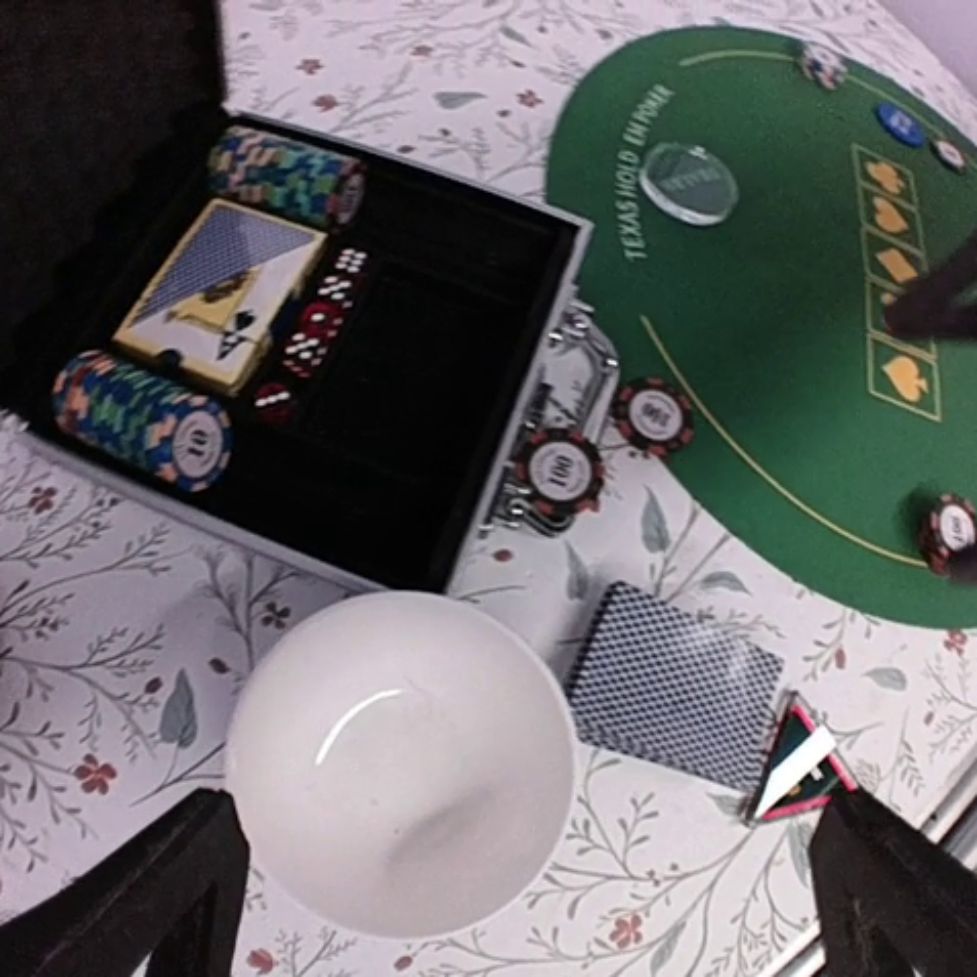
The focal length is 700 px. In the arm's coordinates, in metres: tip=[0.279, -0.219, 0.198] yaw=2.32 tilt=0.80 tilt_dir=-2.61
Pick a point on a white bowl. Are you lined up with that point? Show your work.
White bowl: at (402, 732)
Where the gripper would land if it went straight down: (432, 758)
Gap right in the picture ≈ -0.012 m
Gap up in the picture ≈ 0.010 m
Picture right, in the arm's axes = (cos(yaw), sin(yaw)) = (cos(2.32), sin(2.32)) = (-0.681, 0.732)
Picture up, in the arm's axes = (-sin(yaw), cos(yaw)) = (-0.732, -0.681)
Move = gap right × picture right + gap up × picture up = -0.012 × (-0.681, 0.732) + 0.010 × (-0.732, -0.681) = (0.001, -0.016) m
Target = tip + move = (0.279, -0.219) + (0.001, -0.016) = (0.280, -0.235) m
Length of the move = √(0.001² + (-0.016)²) = 0.016 m
Lined up (within 0.02 m)? 0.016 < 0.02, so yes
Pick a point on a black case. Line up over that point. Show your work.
Black case: at (48, 132)
Where the gripper would land if it went straight down: (432, 758)
Gap right in the picture ≈ -0.170 m
Gap up in the picture ≈ 0.209 m
Picture right, in the arm's axes = (cos(yaw), sin(yaw)) = (cos(2.32), sin(2.32)) = (-0.681, 0.732)
Picture up, in the arm's axes = (-sin(yaw), cos(yaw)) = (-0.732, -0.681)
Move = gap right × picture right + gap up × picture up = -0.170 × (-0.681, 0.732) + 0.209 × (-0.732, -0.681) = (-0.037, -0.267) m
Target = tip + move = (0.279, -0.219) + (-0.037, -0.267) = (0.242, -0.486) m
Length of the move = √((-0.037)² + (-0.267)²) = 0.270 m
Lined up before the move (within 0.02 m)? 0.270 ≥ 0.02, so no
